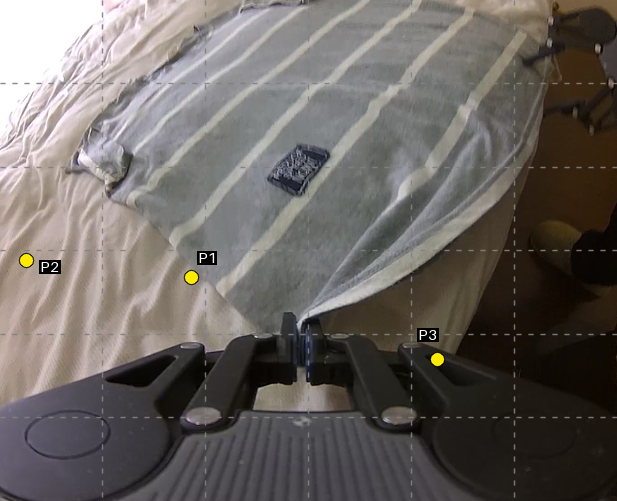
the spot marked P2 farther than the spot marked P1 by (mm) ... 46
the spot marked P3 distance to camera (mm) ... 83
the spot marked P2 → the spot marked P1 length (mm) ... 261
